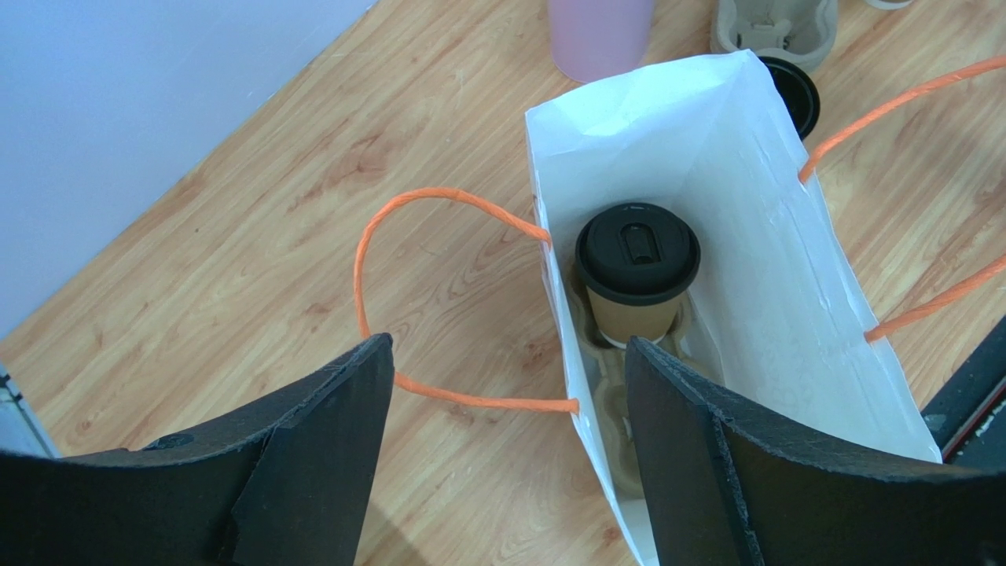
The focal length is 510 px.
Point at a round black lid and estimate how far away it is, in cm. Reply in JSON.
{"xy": [637, 242], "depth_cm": 36.5}
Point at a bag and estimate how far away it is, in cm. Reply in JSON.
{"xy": [672, 136], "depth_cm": 29.5}
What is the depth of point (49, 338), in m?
0.550
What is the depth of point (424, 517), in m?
0.459
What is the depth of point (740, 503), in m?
0.074
